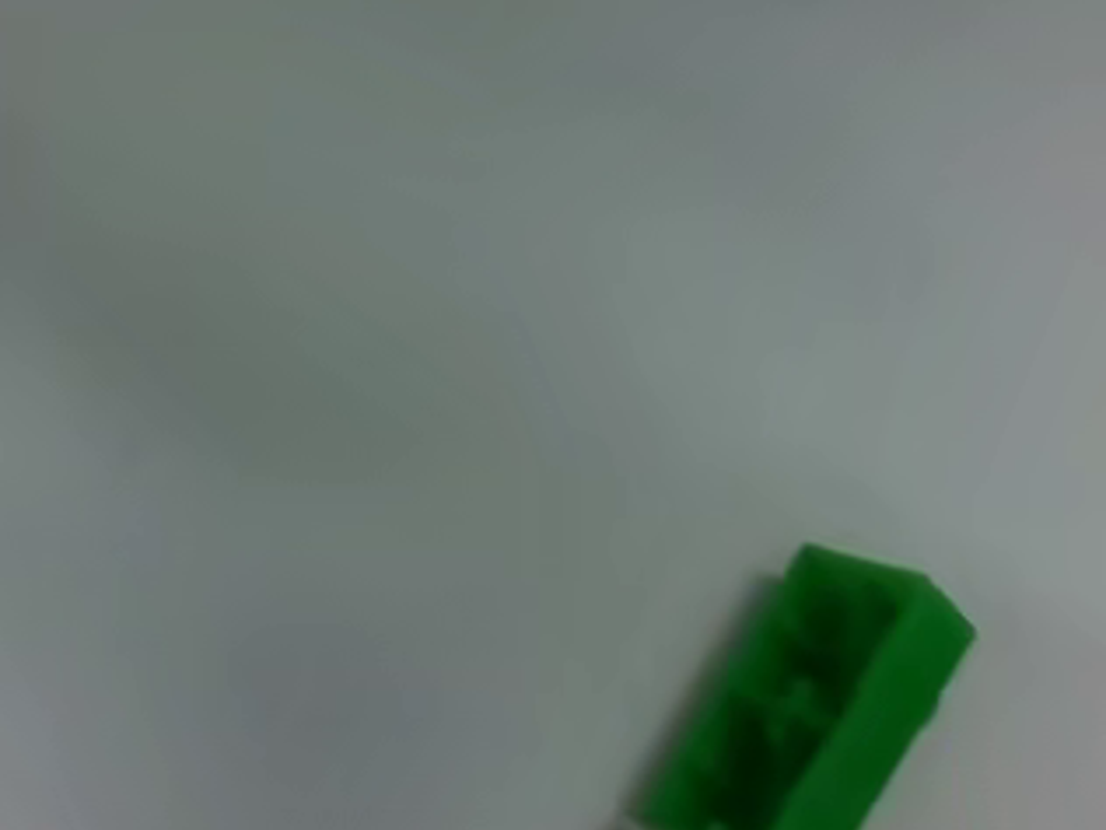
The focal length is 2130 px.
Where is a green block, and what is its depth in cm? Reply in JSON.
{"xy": [810, 719], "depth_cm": 19.5}
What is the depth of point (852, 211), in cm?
21.4
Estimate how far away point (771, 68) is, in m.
0.216
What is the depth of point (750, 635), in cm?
20.2
